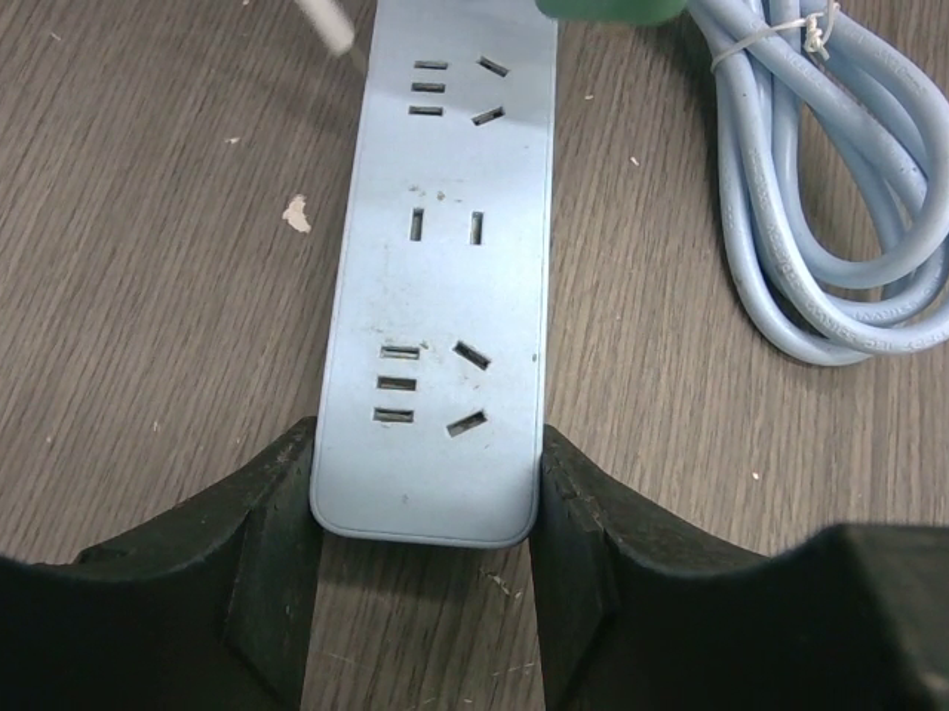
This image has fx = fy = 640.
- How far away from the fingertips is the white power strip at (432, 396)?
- Close to 0.027m.
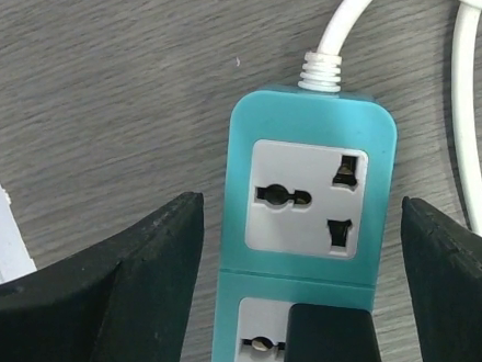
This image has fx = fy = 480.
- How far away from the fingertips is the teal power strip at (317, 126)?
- Close to 0.027m.
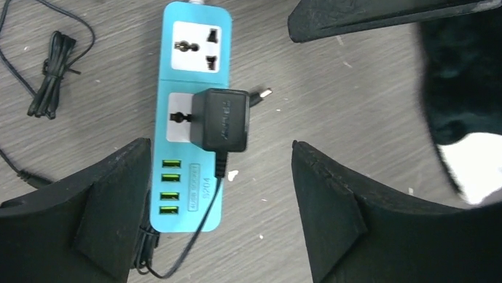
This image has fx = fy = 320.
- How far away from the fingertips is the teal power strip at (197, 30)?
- Close to 0.104m.
